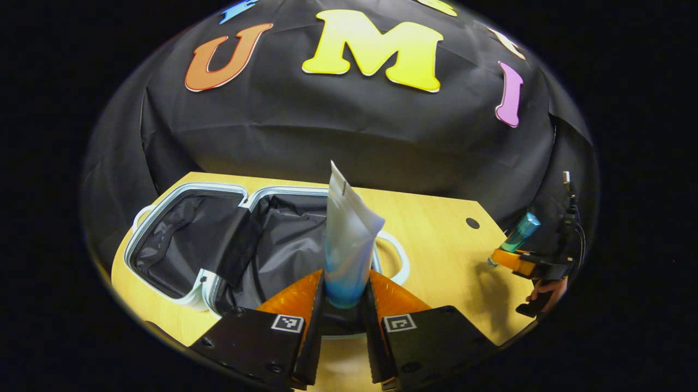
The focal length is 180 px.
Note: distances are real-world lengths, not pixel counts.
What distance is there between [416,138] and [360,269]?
438mm

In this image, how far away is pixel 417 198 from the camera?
20.83 inches

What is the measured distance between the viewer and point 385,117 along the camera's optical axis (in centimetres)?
38.4

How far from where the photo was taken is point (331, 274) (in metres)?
0.10

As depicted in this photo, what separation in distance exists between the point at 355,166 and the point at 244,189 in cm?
29.7

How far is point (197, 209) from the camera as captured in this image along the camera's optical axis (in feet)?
0.88

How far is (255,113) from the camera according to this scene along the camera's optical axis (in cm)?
36.2

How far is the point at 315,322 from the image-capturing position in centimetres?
6.5

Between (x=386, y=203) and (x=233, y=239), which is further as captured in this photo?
(x=386, y=203)

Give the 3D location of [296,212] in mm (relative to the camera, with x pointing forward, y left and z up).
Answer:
(358, 106, -32)

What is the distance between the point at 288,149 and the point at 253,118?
0.14 metres

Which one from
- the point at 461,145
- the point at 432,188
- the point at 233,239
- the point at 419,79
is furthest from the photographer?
the point at 432,188

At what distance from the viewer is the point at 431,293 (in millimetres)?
245

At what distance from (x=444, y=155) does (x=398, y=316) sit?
518 mm

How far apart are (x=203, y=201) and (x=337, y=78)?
0.45 metres

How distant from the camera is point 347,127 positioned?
15.80 inches

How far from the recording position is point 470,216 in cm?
47.8

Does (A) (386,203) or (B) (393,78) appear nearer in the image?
(B) (393,78)

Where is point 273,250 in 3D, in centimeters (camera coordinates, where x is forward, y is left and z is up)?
(27.1, 12.7, -9.9)

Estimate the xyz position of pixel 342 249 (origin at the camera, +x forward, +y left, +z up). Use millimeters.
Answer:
(95, 3, -32)

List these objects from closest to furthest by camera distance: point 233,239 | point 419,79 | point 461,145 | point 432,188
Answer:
point 233,239, point 419,79, point 461,145, point 432,188

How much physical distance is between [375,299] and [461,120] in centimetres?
53.8

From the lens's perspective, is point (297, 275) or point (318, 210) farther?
point (318, 210)
